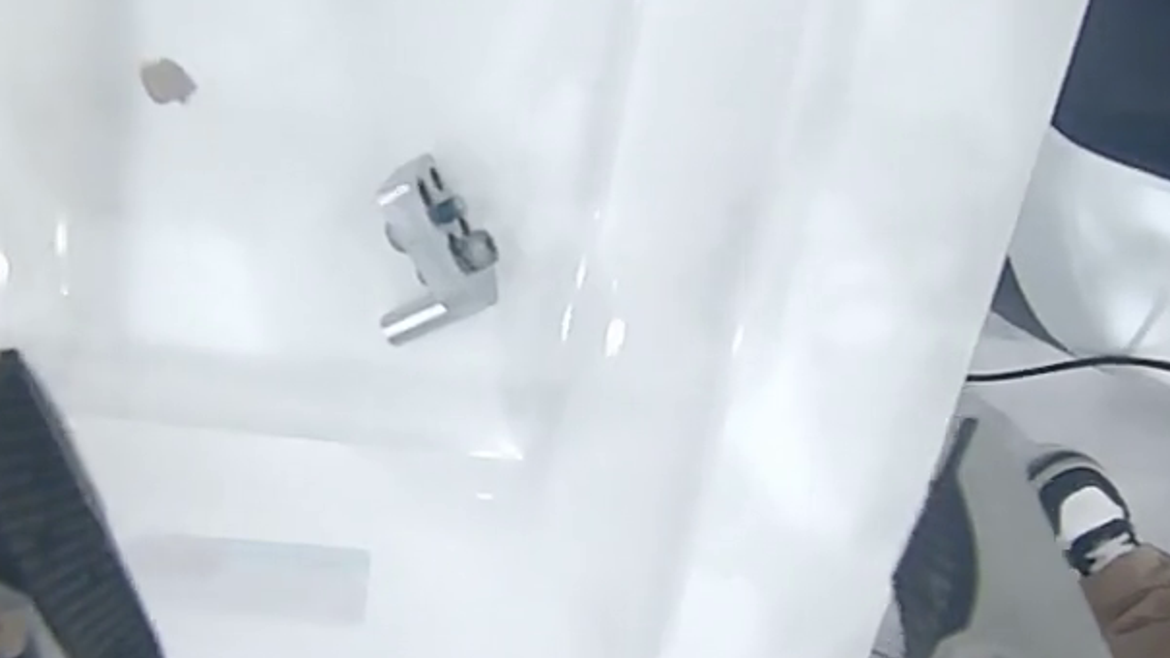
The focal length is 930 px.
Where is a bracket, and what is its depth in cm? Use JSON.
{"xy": [432, 246], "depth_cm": 24.7}
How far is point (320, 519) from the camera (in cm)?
28.4
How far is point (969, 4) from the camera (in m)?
0.24
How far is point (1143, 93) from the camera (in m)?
0.54
